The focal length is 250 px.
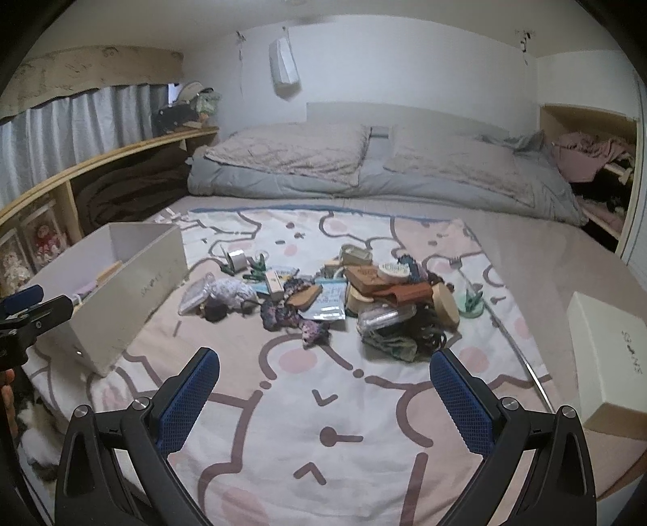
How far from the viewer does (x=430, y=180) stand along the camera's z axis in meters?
0.86

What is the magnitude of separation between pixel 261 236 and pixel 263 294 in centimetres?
24.3

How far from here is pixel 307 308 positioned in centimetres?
35.8

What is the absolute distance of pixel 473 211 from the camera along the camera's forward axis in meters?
0.81

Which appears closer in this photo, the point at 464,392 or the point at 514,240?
the point at 464,392

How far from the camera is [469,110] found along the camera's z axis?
95.4 cm

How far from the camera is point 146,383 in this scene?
0.24 m

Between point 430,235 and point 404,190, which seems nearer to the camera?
point 430,235

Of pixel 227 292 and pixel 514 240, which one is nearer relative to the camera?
pixel 227 292

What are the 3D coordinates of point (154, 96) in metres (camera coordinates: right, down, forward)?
(-1.016, -1.084, 0.916)

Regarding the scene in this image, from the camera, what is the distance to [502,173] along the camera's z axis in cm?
78.2

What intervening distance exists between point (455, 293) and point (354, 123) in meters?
1.04

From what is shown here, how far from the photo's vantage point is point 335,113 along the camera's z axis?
1111 millimetres

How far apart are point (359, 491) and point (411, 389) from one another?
13.2 cm

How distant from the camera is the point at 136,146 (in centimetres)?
68.5

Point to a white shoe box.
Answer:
(607,356)

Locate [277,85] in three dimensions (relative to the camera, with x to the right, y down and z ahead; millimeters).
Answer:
(-253, -1015, 1012)

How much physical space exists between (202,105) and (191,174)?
486mm
